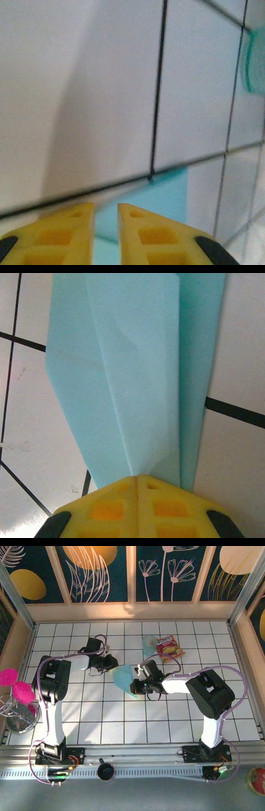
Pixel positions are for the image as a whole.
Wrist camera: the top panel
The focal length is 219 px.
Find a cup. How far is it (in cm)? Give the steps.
Position in the image: (262, 66)
Edge pixels: (259, 27), (259, 94)
Span in the image = 94 - 27 = 67 px
Physical span ≈ 5.3 cm
Distance = focal length × physical span / span in the image = 219 × 5.3 / 67 = 17.3 cm
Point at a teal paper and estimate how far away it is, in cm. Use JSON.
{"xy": [166, 193], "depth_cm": 13.2}
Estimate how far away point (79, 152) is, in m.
0.09
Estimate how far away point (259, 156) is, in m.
0.25
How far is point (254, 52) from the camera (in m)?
0.17
